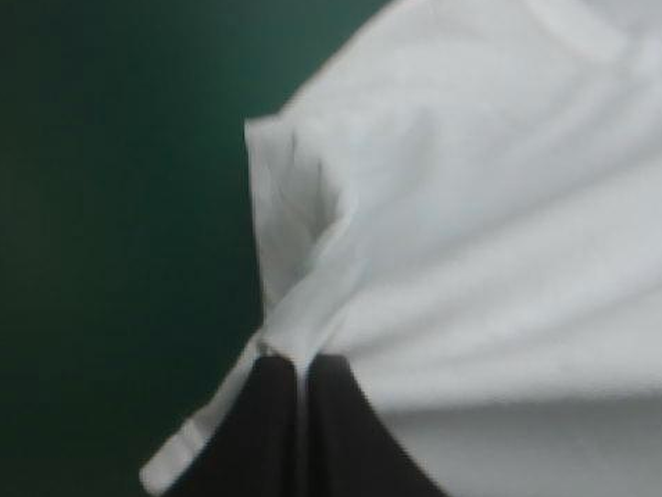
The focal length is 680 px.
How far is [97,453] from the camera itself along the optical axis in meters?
0.344

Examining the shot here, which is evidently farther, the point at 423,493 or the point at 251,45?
the point at 251,45

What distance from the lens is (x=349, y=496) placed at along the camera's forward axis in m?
0.076

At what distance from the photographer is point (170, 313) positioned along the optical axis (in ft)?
1.173

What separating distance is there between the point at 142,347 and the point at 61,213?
0.298 feet

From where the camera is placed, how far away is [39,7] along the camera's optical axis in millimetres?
408

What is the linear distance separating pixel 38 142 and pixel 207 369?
167 mm

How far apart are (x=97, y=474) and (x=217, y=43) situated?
240mm

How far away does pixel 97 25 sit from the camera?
15.80 inches

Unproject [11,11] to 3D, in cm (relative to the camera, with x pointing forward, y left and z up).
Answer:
(41.0, 19.5, 14.5)

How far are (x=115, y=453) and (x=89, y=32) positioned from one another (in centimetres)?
24.1

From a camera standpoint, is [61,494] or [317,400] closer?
[317,400]

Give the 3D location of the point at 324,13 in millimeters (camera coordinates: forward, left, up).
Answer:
(387, 4, 134)

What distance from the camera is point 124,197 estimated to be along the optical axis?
1.231 feet

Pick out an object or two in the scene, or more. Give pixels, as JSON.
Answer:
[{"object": "T-shirt", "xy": [526, 245]}]

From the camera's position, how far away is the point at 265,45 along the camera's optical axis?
0.387 metres

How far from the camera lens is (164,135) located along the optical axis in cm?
38.1
